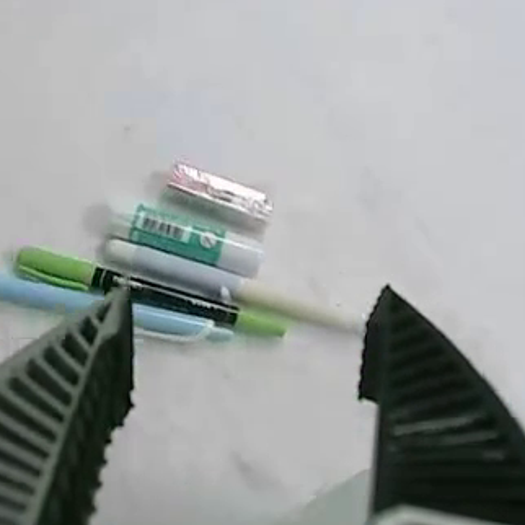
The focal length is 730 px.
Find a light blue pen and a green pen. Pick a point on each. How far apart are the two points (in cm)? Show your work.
Light blue pen: at (8, 287), depth ≈ 37.4 cm
Green pen: at (36, 263), depth ≈ 37.9 cm
Offset in the image plane ≈ 1.7 cm
Depth offset = 37.9 - 37.4 = 0.5 cm
Total distance = √(offset in the image plane² + depth offset²) = √(1.7² + 0.5²) = 1.8 cm
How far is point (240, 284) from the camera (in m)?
0.39
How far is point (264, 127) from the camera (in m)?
0.44
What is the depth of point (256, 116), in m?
0.45
